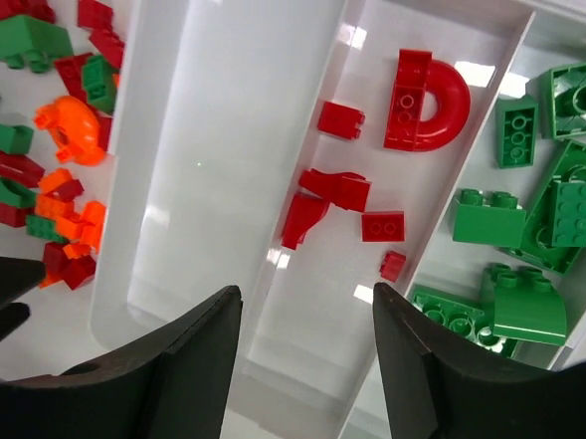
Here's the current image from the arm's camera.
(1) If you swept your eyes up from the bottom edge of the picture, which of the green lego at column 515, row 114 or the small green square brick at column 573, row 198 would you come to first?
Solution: the small green square brick
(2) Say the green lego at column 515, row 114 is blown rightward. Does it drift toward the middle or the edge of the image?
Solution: the edge
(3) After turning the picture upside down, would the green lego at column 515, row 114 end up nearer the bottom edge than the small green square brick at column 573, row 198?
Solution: yes
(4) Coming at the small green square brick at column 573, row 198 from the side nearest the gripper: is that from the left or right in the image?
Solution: left
